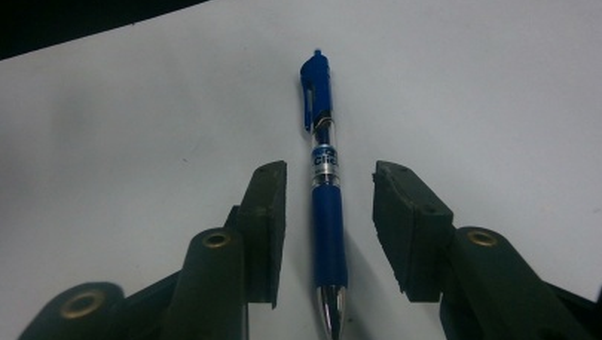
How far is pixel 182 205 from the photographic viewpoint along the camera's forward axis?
0.137 meters

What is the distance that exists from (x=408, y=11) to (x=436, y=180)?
135mm

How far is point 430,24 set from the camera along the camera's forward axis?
7.95 inches

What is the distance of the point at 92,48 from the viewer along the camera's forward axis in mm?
212

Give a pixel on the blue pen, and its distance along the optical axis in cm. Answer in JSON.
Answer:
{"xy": [324, 207], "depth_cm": 12.1}

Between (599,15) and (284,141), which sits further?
(599,15)

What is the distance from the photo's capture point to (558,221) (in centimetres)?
12.1

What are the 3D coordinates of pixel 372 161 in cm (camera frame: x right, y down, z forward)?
(3.2, -0.4, 14.4)

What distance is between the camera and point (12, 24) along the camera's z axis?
0.751 feet

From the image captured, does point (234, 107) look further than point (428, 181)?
Yes

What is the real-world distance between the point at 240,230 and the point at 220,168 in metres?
0.079

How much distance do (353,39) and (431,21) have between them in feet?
0.176

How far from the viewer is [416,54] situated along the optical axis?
0.608ft

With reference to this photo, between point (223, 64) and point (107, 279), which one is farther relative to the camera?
point (223, 64)

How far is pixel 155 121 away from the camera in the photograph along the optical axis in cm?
16.8

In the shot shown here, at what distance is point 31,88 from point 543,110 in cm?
28.0

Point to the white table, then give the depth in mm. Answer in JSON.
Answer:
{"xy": [509, 103], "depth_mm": 158}

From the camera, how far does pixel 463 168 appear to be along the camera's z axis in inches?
5.44

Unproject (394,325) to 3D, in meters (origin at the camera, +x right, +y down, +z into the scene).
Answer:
(0.031, 0.051, 0.105)
